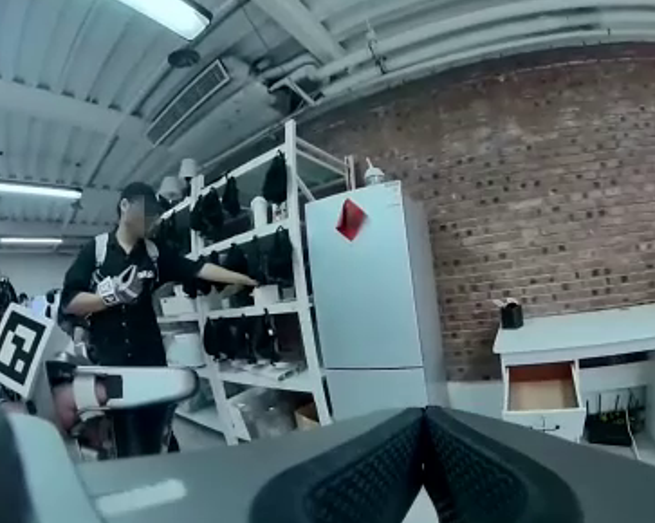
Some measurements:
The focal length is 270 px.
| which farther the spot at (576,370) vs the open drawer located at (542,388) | the open drawer located at (542,388) |
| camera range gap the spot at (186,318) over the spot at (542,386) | 128.0 centimetres |
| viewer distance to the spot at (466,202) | 154.1 centimetres |
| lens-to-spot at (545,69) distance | 119.9 centimetres |
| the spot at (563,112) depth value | 114.7 centimetres |
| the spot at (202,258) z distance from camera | 196.4 centimetres |
